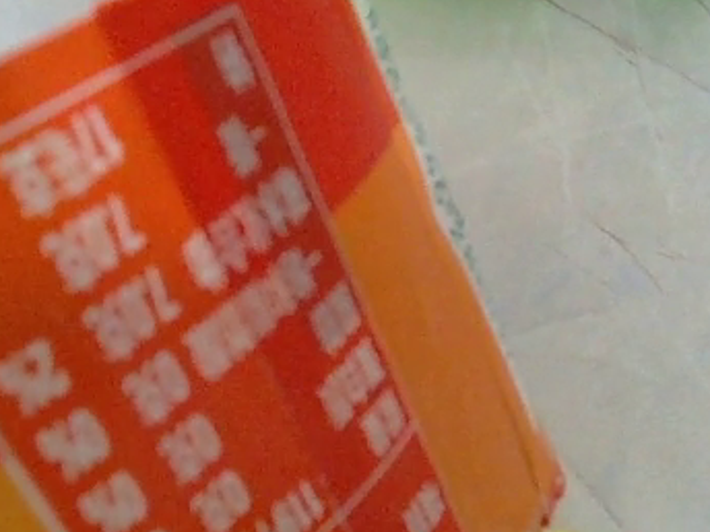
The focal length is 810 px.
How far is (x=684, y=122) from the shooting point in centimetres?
16.6

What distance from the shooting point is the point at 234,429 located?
0.060 metres

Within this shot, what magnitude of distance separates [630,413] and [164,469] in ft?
0.431

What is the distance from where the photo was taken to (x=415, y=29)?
0.173 meters

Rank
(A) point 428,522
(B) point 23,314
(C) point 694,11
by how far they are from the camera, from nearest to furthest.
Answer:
1. (B) point 23,314
2. (A) point 428,522
3. (C) point 694,11

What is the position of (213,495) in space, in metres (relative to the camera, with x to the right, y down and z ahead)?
(-0.010, 0.017, 0.059)

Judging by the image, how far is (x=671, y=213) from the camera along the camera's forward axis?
166 mm

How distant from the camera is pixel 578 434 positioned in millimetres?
169

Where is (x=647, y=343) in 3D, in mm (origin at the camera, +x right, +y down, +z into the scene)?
(58, 16, 167)

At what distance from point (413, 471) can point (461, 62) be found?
4.70 inches

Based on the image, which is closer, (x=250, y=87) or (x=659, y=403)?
(x=250, y=87)

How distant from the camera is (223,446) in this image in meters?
0.059

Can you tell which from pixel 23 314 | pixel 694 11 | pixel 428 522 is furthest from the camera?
pixel 694 11

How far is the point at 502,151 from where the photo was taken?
0.562 ft

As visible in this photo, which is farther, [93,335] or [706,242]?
[706,242]

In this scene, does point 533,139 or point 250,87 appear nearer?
point 250,87

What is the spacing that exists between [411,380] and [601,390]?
0.354 feet

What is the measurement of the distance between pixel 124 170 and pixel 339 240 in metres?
0.019

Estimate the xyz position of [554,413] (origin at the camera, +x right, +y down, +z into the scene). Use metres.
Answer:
(0.040, 0.030, 0.170)

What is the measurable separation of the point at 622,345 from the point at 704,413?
0.020 meters

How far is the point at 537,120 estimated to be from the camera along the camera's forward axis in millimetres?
170

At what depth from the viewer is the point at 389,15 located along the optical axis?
17.4 cm
